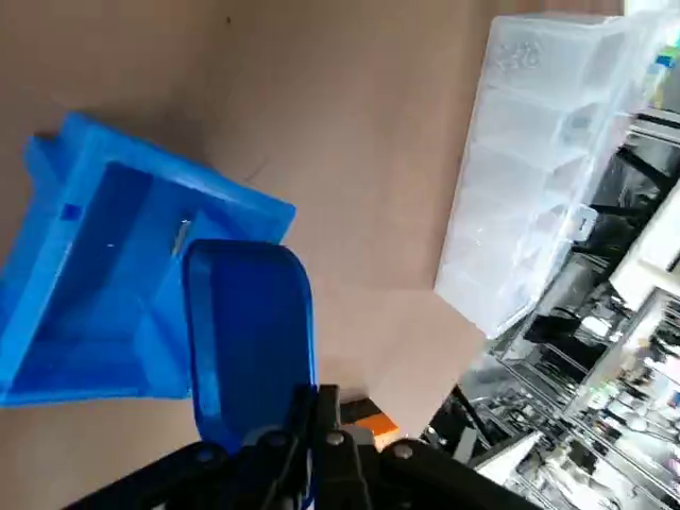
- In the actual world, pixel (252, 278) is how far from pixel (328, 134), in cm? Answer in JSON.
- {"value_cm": 19.7}
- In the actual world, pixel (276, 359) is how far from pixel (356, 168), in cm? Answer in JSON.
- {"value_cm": 23.7}
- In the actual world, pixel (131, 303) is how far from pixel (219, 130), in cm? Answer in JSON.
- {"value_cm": 13.4}
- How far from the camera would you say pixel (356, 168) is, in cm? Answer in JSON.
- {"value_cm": 36.1}
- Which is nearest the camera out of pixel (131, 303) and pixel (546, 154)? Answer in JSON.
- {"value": "pixel (131, 303)"}
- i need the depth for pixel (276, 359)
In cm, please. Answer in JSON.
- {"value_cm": 15.9}
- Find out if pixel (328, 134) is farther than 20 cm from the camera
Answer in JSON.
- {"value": true}
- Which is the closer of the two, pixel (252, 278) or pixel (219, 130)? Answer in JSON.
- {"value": "pixel (252, 278)"}
